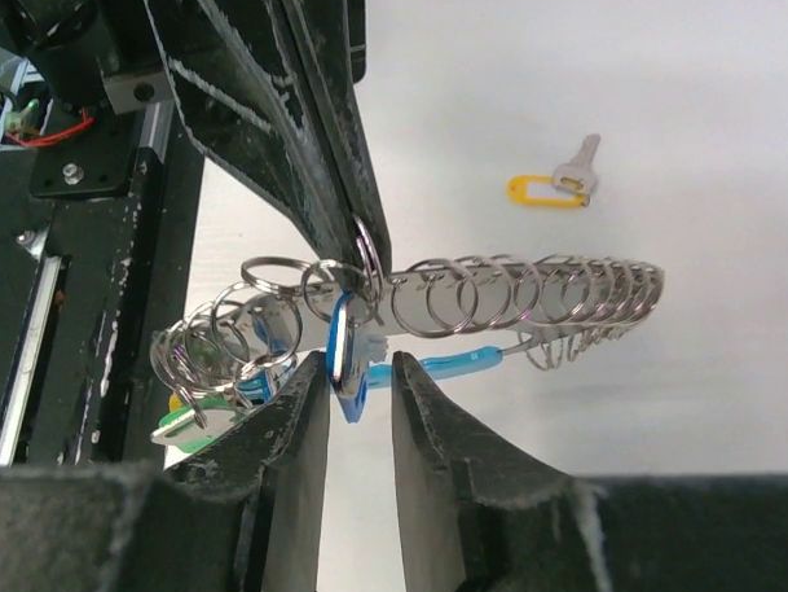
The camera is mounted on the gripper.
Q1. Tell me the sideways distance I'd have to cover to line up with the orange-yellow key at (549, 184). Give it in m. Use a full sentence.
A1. The left/right gap between the gripper fingers and the orange-yellow key at (549, 184) measures 0.12 metres right.

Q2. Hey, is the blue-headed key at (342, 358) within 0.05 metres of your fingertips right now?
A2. Yes.

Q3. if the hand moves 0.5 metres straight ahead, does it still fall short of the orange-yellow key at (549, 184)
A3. No.

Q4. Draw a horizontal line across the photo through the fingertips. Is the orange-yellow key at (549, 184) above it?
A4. Yes.

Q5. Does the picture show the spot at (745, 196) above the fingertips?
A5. Yes.

